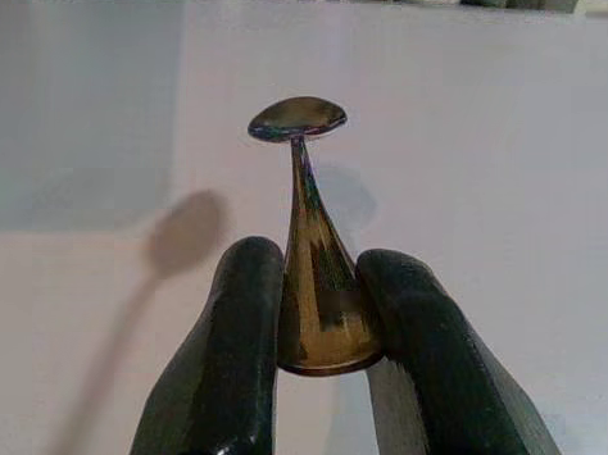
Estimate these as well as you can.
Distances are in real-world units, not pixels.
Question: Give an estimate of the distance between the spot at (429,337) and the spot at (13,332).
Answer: ~15.5 centimetres.

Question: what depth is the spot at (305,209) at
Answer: ~11.6 centimetres.

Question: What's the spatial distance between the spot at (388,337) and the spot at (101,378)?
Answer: ~11.7 centimetres.

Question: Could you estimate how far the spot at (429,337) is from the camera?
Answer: ~7.1 centimetres.

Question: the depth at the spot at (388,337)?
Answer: ~8.0 centimetres.

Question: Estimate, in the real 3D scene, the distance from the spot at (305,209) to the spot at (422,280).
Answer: ~3.8 centimetres.

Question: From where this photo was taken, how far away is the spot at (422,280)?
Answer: ~8.5 centimetres.

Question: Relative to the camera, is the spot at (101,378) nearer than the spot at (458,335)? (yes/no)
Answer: No.

